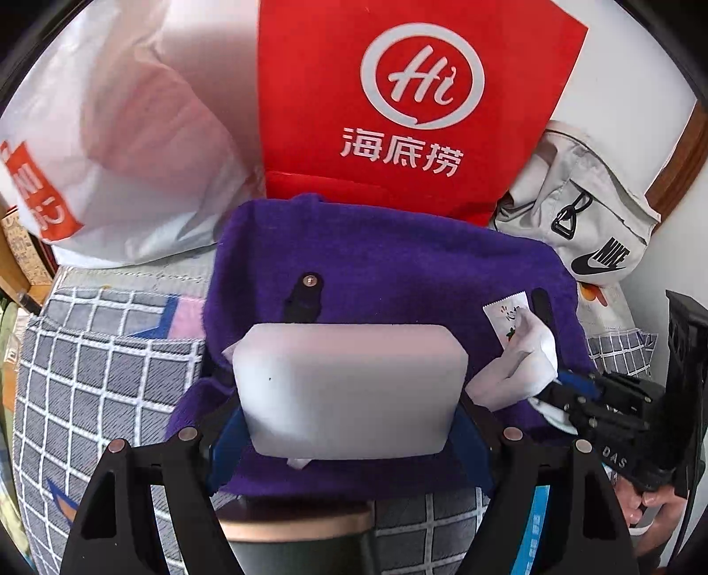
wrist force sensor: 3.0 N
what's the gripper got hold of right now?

It's holding a white block with rounded edges between its fingers.

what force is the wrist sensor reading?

The wrist force sensor reads 3.0 N.

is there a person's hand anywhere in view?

Yes, part of a hand shows at the lower right edge.

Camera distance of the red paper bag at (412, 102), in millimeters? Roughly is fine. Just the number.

146

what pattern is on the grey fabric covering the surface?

It has a grid of white lines on grey.

